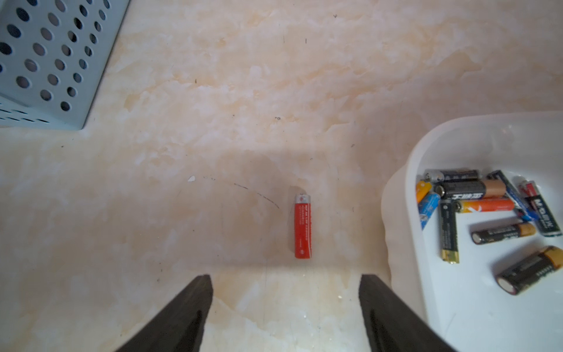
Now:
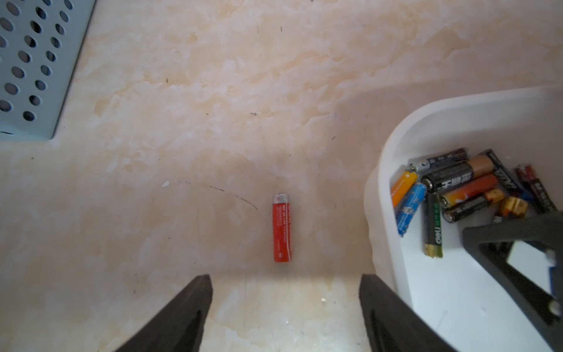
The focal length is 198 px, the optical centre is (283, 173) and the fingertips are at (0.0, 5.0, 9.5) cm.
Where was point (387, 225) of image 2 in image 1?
[413, 230]
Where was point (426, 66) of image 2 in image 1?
[440, 84]
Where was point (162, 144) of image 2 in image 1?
[189, 141]
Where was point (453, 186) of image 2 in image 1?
[464, 199]
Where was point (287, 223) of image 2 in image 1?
[308, 222]
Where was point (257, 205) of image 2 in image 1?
[279, 204]
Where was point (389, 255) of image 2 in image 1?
[415, 257]
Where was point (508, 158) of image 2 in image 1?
[515, 176]
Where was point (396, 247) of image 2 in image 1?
[420, 250]
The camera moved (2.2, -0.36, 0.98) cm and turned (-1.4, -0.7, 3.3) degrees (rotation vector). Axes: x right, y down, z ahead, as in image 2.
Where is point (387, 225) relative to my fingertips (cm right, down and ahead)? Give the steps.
Match in image 1: (413, 230)
Lens distortion: small
With the camera's turn undone = (413, 230) rotated by (1.4, 0.7, -3.3) degrees = (419, 218)
Disparity in x = 419 − 387 = 32 px
Pixels from centre = 419 − 283 = 136 px
Depth = (focal length × move right − pixels from centre × move ahead) / disparity = (198 × 2.2 − 136 × 0.98) / 32 = (435.6 − 133.28) / 32 = 302.32 / 32 = 9.4 cm
Right of the camera ≈ 5.0 cm
Down from the camera ≈ 2.3 cm
From the fingertips = (right, down, depth) − fingertips = (5.0, 2.3, 9.4) − (0.0, 5.0, 9.5) = (5.0, -2.7, -0.1) cm
Would the fingertips close on that exact spot? no
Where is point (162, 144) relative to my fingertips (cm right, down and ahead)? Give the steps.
Match in image 1: (189, 141)
Lens distortion: small
With the camera's turn undone = (189, 141) rotated by (1.4, 0.7, -3.3) degrees = (190, 142)
Disparity in x = 190 − 162 = 28 px
Pixels from centre = 190 − 283 = -93 px
Depth = (focal length × move right − pixels from centre × move ahead) / disparity = (198 × 2.2 − (-93) × 0.98) / 28 = (435.6 − (-91.14)) / 28 = 526.74 / 28 = 18.8 cm
Right of the camera ≈ -11.6 cm
Down from the camera ≈ -2.6 cm
From the fingertips = (right, down, depth) − fingertips = (-11.6, -2.6, 18.8) − (0.0, 5.0, 9.5) = (-11.6, -7.6, 9.3) cm
Would the fingertips close on that exact spot? no
